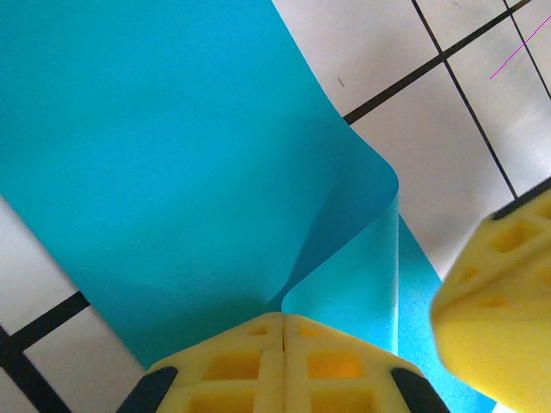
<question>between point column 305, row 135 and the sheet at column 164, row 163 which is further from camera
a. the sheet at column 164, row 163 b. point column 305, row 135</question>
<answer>b. point column 305, row 135</answer>
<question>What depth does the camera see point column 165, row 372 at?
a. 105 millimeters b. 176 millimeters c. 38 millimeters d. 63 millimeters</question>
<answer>d. 63 millimeters</answer>
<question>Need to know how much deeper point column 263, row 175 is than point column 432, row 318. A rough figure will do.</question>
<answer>26 millimeters</answer>
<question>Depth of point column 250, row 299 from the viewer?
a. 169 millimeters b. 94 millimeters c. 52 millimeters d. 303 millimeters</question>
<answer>b. 94 millimeters</answer>
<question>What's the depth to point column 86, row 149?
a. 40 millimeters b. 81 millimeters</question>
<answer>b. 81 millimeters</answer>
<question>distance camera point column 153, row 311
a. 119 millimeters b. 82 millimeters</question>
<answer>b. 82 millimeters</answer>
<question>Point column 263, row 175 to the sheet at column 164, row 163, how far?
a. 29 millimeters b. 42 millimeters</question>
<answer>a. 29 millimeters</answer>
